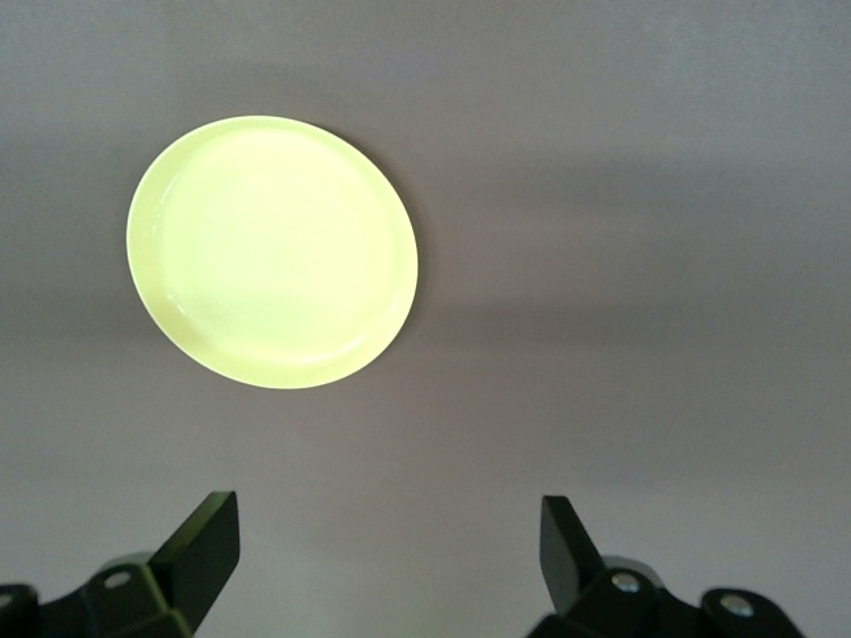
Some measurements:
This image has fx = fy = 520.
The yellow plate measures 184 millimeters across.
